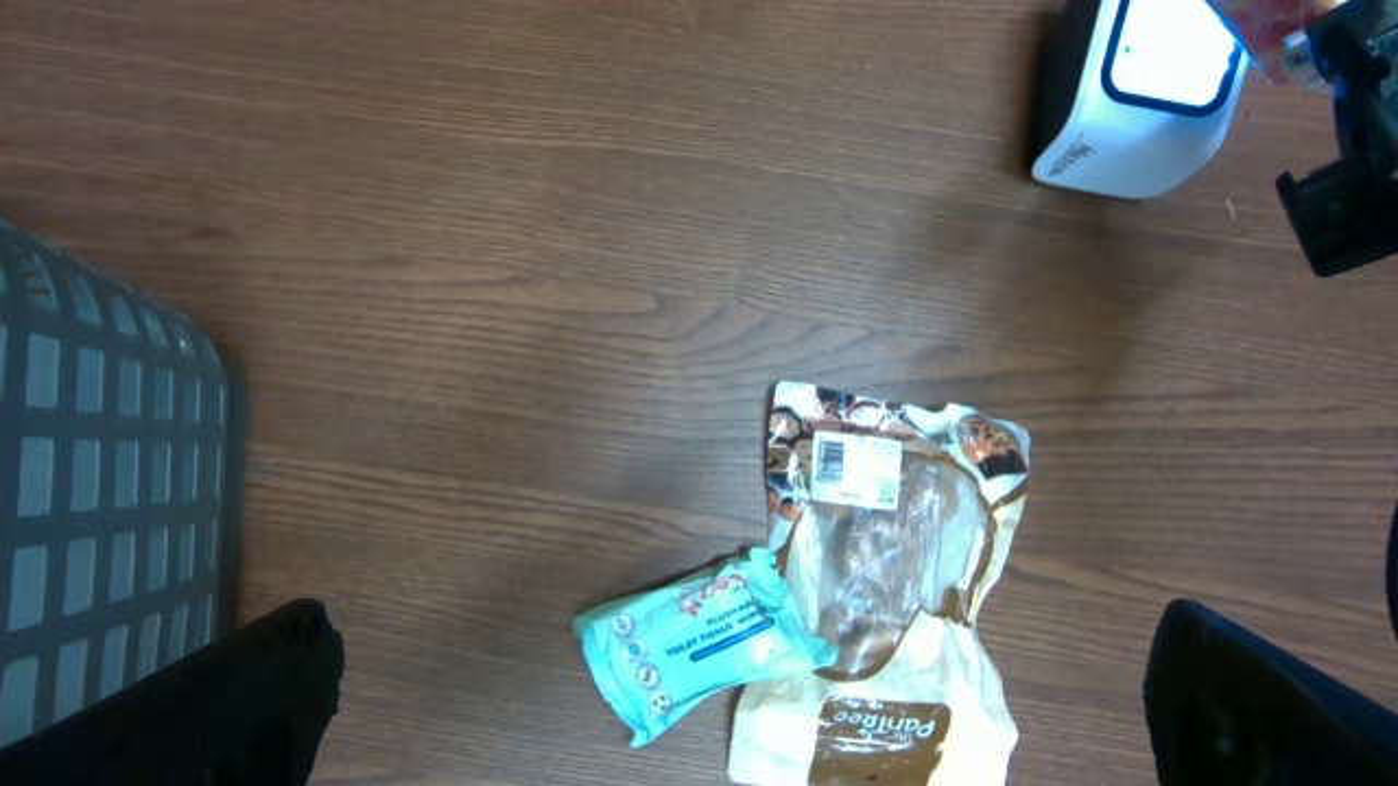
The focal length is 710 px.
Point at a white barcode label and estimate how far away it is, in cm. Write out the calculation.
Position in the image: (857, 477)
Endpoints: (815, 465), (899, 476)
Apparent size = √((899 - 815)² + (476 - 465)²) = 85 px
Physical size ≈ 4.7 cm
Distance = focal length × physical size / apparent size = 710 × 4.7 / 85 = 39.3 cm
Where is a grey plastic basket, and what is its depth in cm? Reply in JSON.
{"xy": [123, 402], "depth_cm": 28.5}
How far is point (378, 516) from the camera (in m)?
0.399
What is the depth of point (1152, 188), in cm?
43.0
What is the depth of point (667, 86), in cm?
43.8
